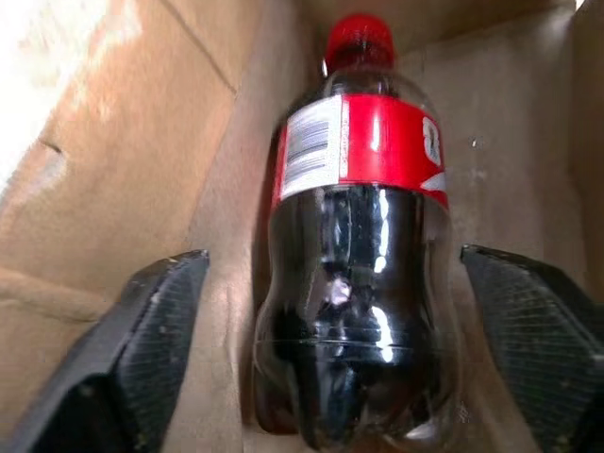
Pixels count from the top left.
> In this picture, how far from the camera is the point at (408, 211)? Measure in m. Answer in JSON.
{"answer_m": 0.112}
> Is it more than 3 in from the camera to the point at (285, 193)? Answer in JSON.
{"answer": true}
